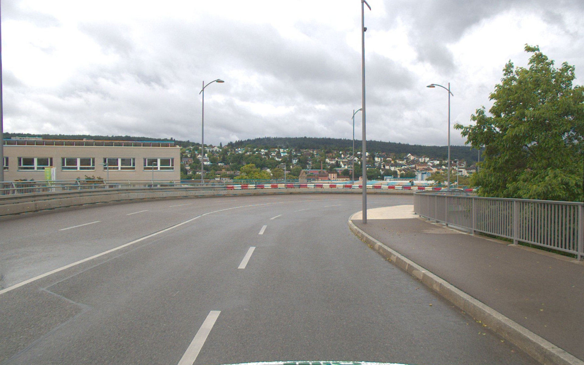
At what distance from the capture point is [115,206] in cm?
2569

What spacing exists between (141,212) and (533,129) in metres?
16.6

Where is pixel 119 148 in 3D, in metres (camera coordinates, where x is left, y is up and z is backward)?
(23.38, 3.87, -64.79)

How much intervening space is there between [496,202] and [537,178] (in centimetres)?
126

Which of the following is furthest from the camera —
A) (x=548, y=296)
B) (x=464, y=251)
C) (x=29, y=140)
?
(x=29, y=140)

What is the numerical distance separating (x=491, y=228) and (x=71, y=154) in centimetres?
6110

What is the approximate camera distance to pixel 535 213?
10368 millimetres

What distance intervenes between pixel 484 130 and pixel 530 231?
3.97 metres

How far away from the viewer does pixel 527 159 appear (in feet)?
51.8

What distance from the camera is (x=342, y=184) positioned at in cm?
5118

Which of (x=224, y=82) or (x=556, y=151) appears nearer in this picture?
(x=556, y=151)

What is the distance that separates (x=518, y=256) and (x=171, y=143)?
205 ft

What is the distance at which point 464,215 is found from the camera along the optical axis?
14.7 metres

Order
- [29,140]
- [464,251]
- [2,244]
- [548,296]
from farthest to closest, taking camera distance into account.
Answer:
[29,140]
[2,244]
[464,251]
[548,296]

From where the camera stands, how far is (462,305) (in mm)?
6206

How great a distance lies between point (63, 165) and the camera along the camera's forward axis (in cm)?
6319

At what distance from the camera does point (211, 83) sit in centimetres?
3763

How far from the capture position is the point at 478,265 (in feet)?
27.9

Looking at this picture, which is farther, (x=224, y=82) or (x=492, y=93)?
(x=224, y=82)

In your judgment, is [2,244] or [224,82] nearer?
[2,244]

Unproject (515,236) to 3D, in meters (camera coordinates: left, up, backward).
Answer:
(-5.06, -1.26, -11.37)

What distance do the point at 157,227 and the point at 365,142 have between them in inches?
314

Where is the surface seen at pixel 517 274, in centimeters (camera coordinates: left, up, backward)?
(-339, -139, -756)
